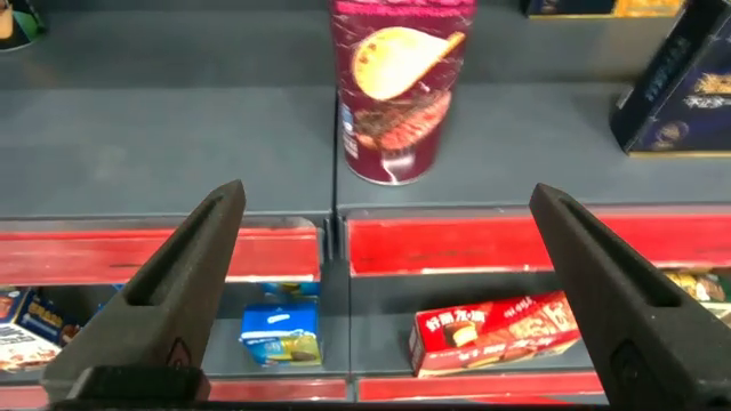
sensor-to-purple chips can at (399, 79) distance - 186 millimeters
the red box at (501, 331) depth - 464 millimeters
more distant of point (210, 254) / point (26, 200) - Point (26, 200)
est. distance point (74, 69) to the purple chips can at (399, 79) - 321 millimeters
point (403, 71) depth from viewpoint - 183 millimeters
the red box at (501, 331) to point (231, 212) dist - 439 millimeters
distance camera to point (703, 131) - 236 millimeters
